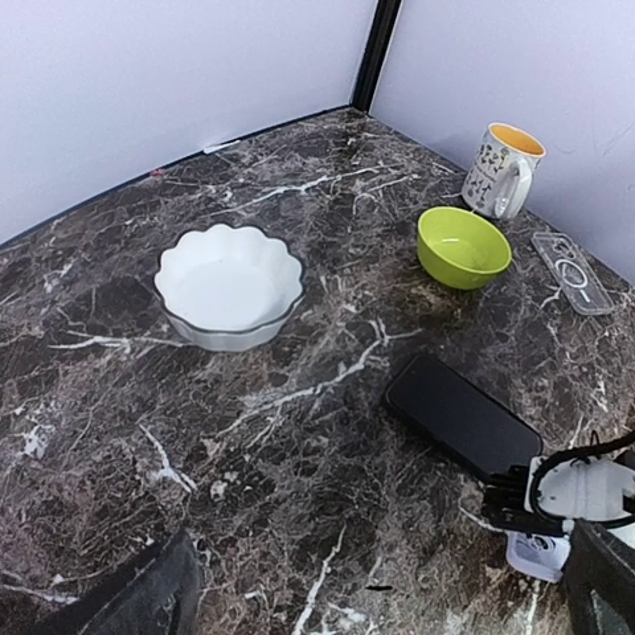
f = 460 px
**Along the line the hand is pointing, how far ahead of the fingertips does the phone at x=441, y=404 lie (meters)? Round it. Answer in a sentence.**
The forward distance from the fingertips along the gripper's axis to the phone at x=441, y=404 is 0.27m.

**How far is the phone at x=441, y=404 laterally from where the fingertips are (meters)? Round it. Answer in a sentence.**
The lateral move that lines the hand up with the phone at x=441, y=404 is 0.06m right.

